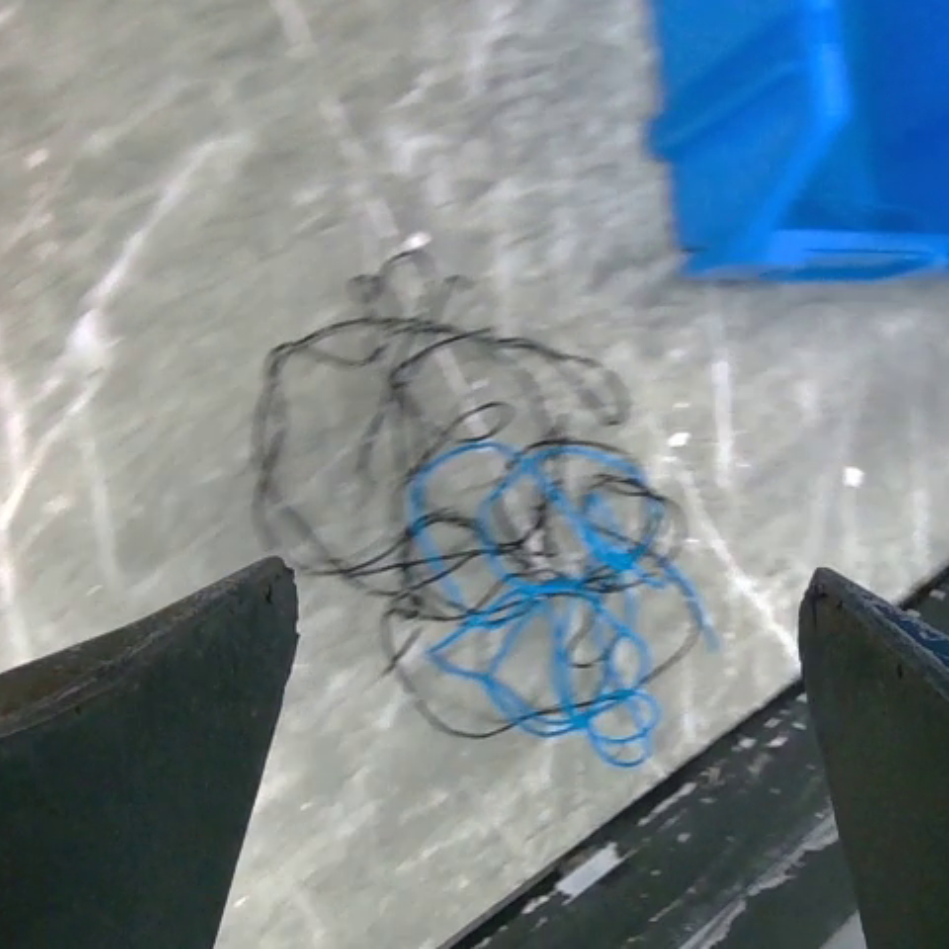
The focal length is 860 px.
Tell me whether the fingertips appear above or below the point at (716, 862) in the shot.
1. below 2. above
2. above
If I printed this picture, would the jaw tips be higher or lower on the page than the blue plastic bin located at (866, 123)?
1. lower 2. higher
1. lower
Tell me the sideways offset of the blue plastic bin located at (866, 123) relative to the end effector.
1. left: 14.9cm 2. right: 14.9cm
2. right: 14.9cm
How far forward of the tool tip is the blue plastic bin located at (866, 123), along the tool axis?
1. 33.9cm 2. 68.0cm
1. 33.9cm
